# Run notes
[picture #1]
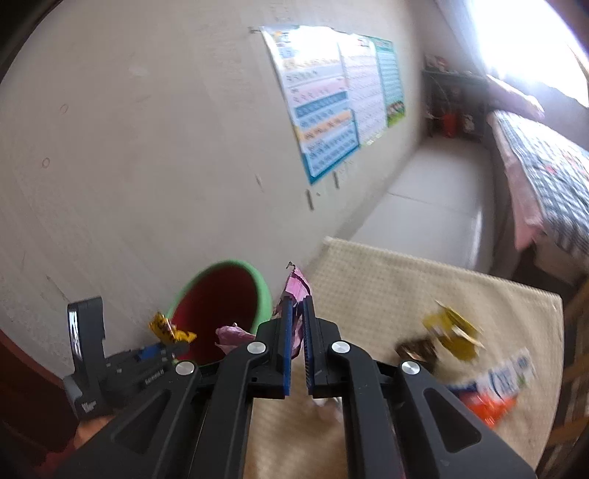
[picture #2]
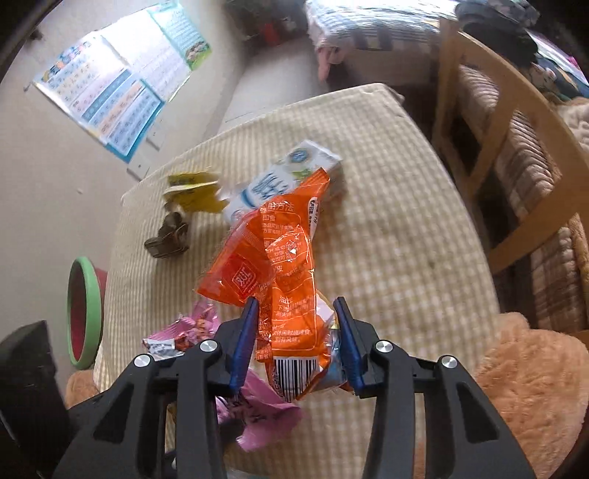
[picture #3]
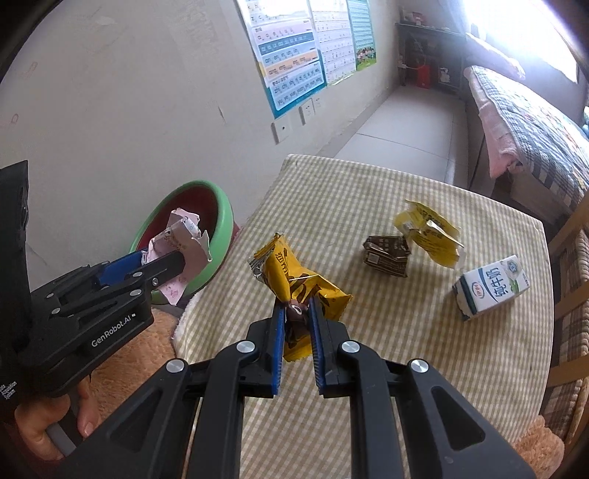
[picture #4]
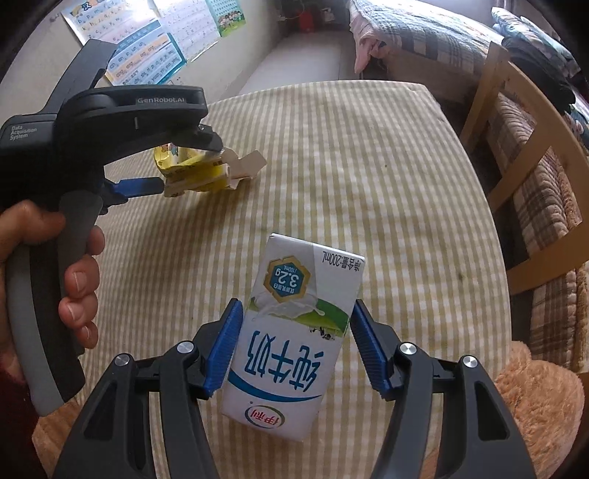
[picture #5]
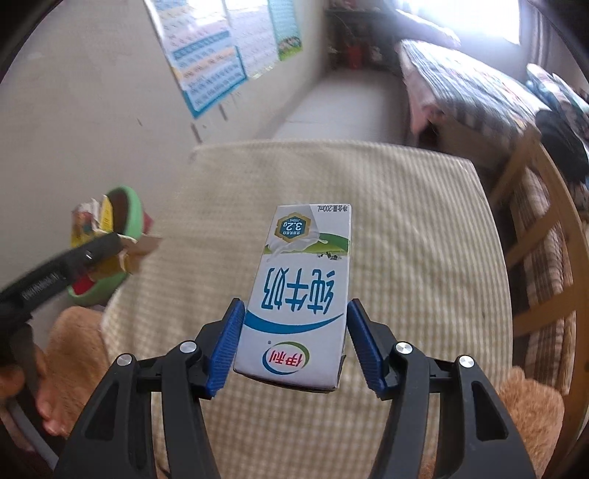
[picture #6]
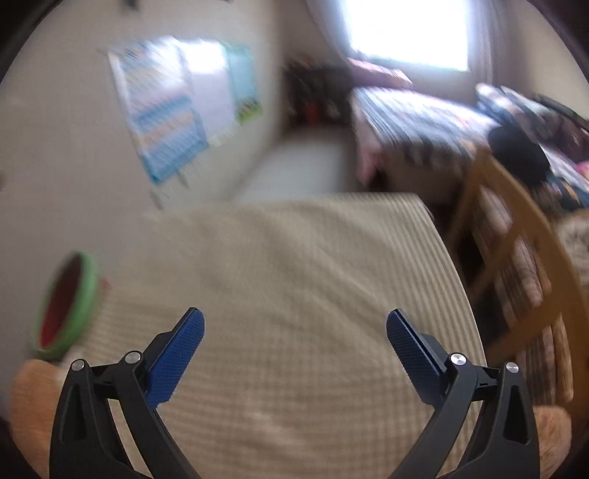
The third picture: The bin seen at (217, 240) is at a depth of 31.7 cm.
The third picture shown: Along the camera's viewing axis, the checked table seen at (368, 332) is 23.6 cm out.
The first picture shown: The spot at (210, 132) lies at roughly 46.3 cm from the camera.
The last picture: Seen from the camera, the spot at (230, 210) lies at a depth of 39.6 cm.
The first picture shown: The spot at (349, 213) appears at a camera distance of 105.4 cm.
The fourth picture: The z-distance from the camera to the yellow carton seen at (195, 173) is 17.3 cm.
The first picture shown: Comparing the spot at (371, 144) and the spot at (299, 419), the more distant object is the spot at (371, 144).
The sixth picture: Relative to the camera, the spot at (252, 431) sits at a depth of 15.1 cm.
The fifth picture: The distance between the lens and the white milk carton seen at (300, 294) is 11.0 cm.
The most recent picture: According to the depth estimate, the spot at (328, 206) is 36.9 cm from the camera.
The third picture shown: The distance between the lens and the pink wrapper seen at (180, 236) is 15.3 cm.
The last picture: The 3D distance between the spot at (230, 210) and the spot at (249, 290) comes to 18.6 cm.
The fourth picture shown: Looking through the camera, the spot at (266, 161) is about 20.9 cm away.
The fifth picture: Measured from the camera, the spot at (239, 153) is 38.2 cm away.
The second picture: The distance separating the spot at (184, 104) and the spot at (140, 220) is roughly 95.0 cm.
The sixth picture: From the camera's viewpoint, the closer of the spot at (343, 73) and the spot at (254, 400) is the spot at (254, 400).
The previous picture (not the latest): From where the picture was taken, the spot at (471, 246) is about 22.7 cm away.
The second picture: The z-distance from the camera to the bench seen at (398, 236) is 17.9 cm.
